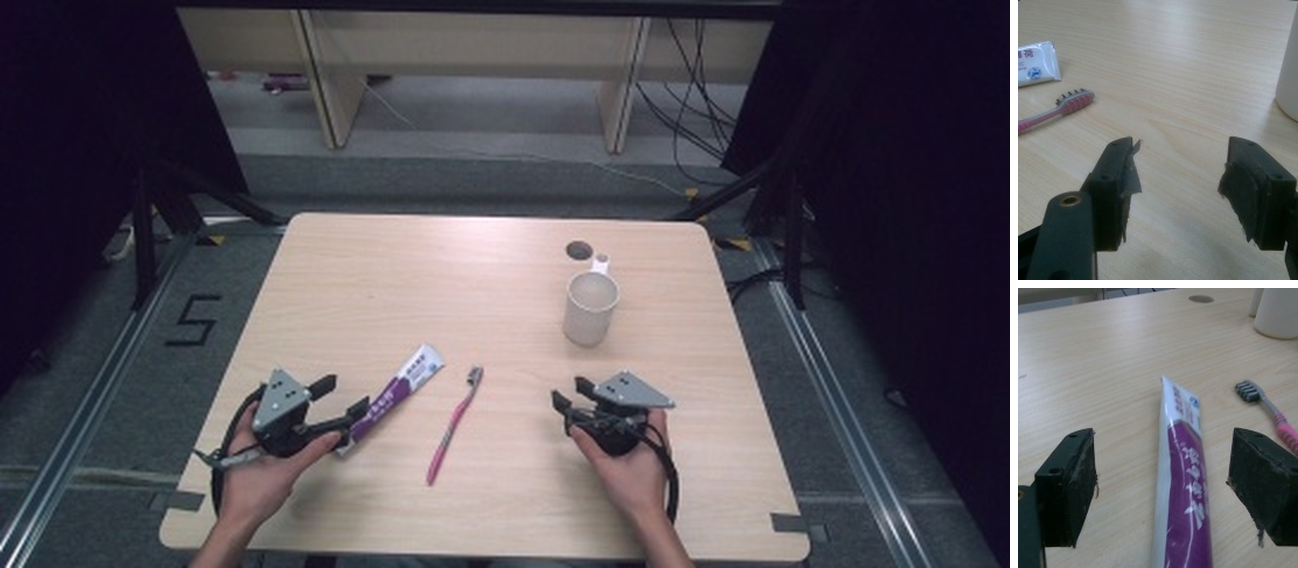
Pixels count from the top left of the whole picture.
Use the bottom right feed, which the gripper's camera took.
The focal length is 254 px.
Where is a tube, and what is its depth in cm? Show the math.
Position in the image: (1181, 463)
Edge pixels: (1157, 472), (1206, 472)
Size in the image = 1206 - 1157 = 49 px
Physical size ≈ 3.3 cm
Distance = focal length * physical size / size in the image = 254 * 3.3 / 49 = 17.1 cm
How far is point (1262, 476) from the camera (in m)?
0.080
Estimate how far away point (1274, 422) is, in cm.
23.7
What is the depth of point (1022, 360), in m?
0.347
